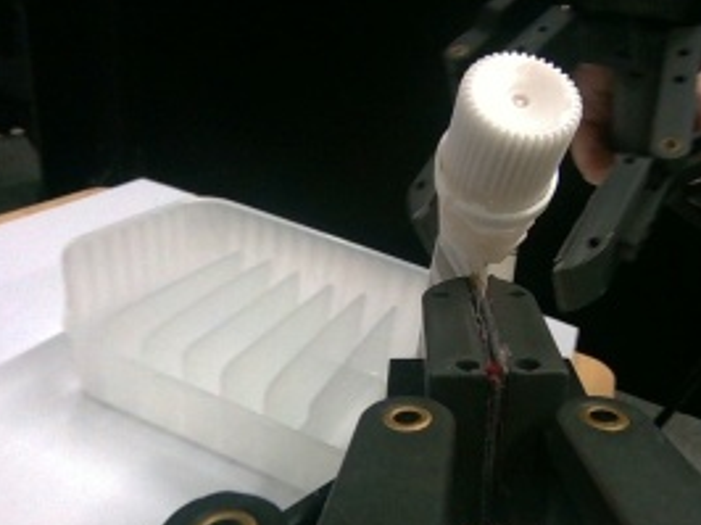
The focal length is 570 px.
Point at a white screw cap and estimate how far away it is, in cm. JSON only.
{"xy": [517, 122], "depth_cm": 7.7}
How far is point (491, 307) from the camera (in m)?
0.093
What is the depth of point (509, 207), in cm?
8.7
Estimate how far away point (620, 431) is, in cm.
7.0
